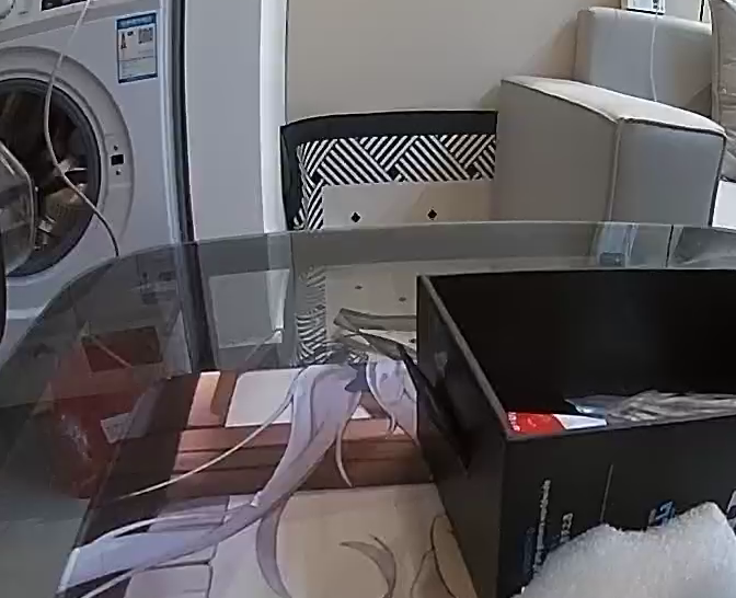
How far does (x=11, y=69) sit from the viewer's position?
3.245 feet

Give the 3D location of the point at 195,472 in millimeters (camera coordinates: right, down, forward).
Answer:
(-76, 71, 278)

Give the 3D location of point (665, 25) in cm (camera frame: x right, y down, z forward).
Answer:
(66.1, -69.8, 142.6)

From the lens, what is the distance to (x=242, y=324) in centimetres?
43.0

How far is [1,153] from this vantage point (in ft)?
2.907

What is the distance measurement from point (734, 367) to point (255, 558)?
241mm

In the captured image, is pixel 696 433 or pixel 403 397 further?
pixel 403 397

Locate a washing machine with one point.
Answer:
(25, 159)

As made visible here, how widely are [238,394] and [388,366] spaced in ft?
0.264

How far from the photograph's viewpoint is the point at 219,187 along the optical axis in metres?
1.149

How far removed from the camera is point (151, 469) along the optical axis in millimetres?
282

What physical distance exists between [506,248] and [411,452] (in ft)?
1.160

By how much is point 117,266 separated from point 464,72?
1240mm

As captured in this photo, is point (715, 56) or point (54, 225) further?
point (715, 56)

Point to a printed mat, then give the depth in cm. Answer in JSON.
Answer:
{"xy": [321, 564], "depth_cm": 22.2}

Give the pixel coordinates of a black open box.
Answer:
[682, 411]

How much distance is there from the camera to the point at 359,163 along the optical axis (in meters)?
1.658

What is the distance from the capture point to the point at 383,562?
221 mm

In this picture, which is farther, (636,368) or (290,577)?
(636,368)

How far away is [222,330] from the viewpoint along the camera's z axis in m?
0.422
